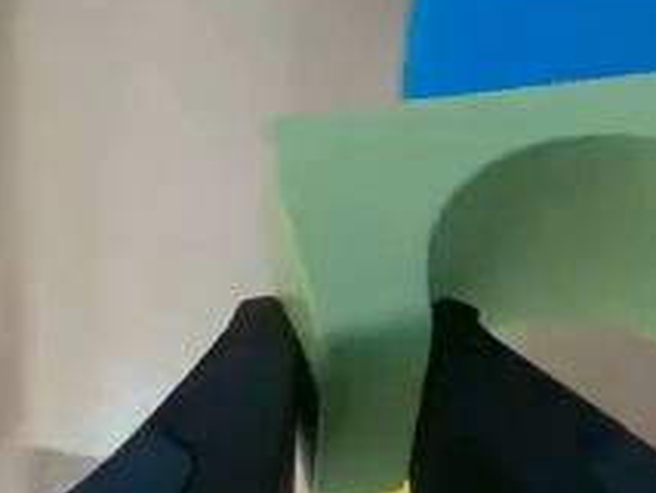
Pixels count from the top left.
Which one is more in the foreground, pixel 303,325 or pixel 284,38?
Answer:
pixel 303,325
Which has the larger depth value, pixel 509,97 or pixel 497,20?
Answer:
pixel 497,20
Who is nearer to the camera, pixel 152,275 or pixel 552,201?
Answer:
pixel 552,201
In this picture, how far from the camera is pixel 318,103?
Answer:
approximately 0.161 meters
